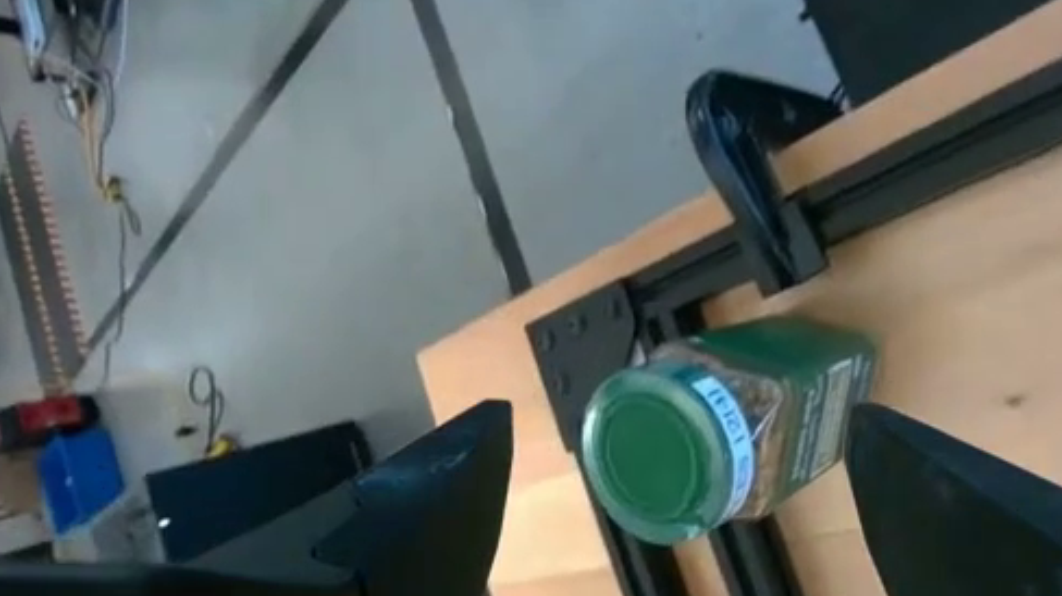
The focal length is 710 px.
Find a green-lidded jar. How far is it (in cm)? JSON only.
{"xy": [717, 420], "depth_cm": 16.8}
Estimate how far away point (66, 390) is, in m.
3.678
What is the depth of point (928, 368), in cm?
23.2
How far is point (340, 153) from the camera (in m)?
1.864
